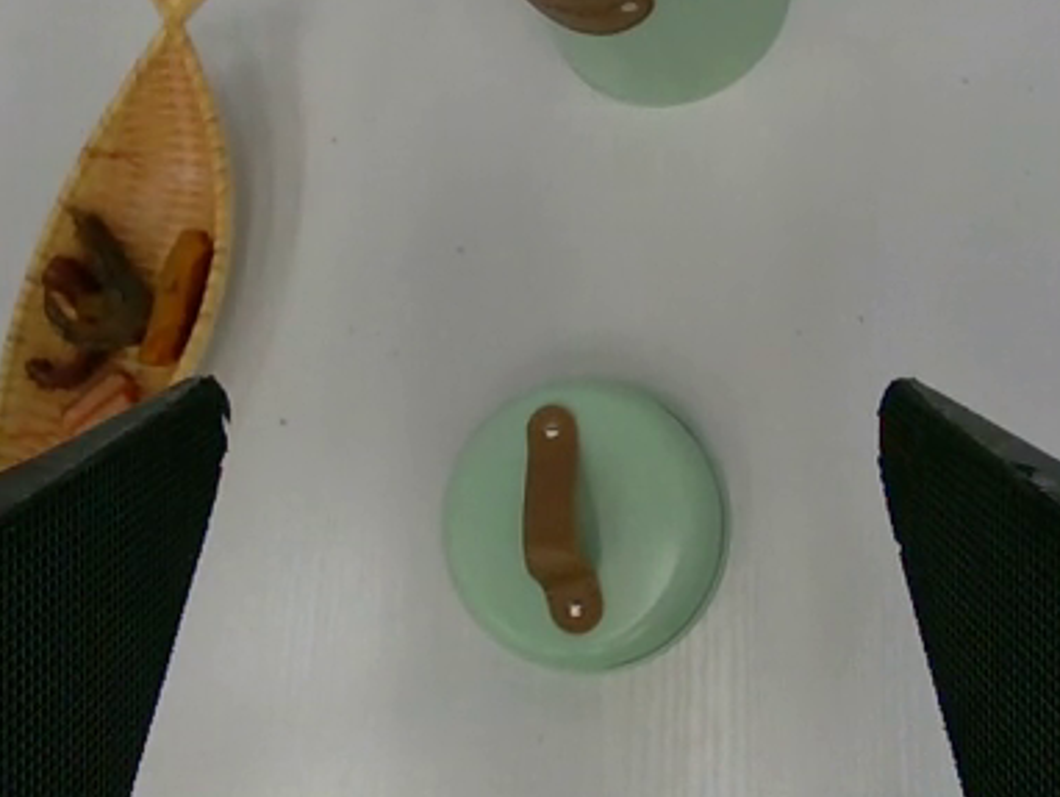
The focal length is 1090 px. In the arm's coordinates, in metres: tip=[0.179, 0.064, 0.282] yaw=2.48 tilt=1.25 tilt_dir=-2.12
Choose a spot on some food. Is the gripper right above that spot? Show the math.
Food: pixel (184, 276)
Spot straight below the gripper: (782, 555)
Gap right in the picture ≈ -0.245 m
Gap up in the picture ≈ 0.120 m
Picture right, in the arm's axes = (cos(yaw), sin(yaw)) = (cos(2.48), sin(2.48)) = (-0.789, 0.614)
Picture up, in the arm's axes = (-sin(yaw), cos(yaw)) = (-0.614, -0.789)
Move = gap right × picture right + gap up × picture up = -0.245 × (-0.789, 0.614) + 0.120 × (-0.614, -0.789) = (0.120, -0.245) m
New position = tip + move = (0.179, 0.064) + (0.120, -0.245) = (0.299, -0.181) m
Distance to move = √(0.120² + (-0.245)²) = 0.273 m
Lined up (within 0.02 m)? 0.273 ≥ 0.02, so no
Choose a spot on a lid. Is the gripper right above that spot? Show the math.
Lid: pixel (584, 501)
Spot straight below the gripper: (782, 555)
Gap right in the picture ≈ -0.068 m
Gap up in the picture ≈ 0.018 m
Picture right, in the arm's axes = (cos(yaw), sin(yaw)) = (cos(2.48), sin(2.48)) = (-0.789, 0.614)
Picture up, in the arm's axes = (-sin(yaw), cos(yaw)) = (-0.614, -0.789)
Move = gap right × picture right + gap up × picture up = -0.068 × (-0.789, 0.614) + 0.018 × (-0.614, -0.789) = (0.043, -0.056) m
New position = tip + move = (0.179, 0.064) + (0.043, -0.056) = (0.222, 0.008) m
Distance to move = √(0.043² + (-0.056)²) = 0.071 m
Lined up (within 0.02 m)? 0.071 ≥ 0.02, so no
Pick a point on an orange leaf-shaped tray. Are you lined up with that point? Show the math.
Orange leaf-shaped tray: pixel (154, 168)
Spot straight below the gripper: (782, 555)
Gap right in the picture ≈ -0.285 m
Gap up in the picture ≈ 0.184 m
Picture right, in the arm's axes = (cos(yaw), sin(yaw)) = (cos(2.48), sin(2.48)) = (-0.789, 0.614)
Picture up, in the arm's axes = (-sin(yaw), cos(yaw)) = (-0.614, -0.789)
Move = gap right × picture right + gap up × picture up = -0.285 × (-0.789, 0.614) + 0.184 × (-0.614, -0.789) = (0.112, -0.320) m
New position = tip + move = (0.179, 0.064) + (0.112, -0.320) = (0.291, -0.256) m
Distance to move = √(0.112² + (-0.320)²) = 0.339 m
Lined up (within 0.02 m)? 0.339 ≥ 0.02, so no
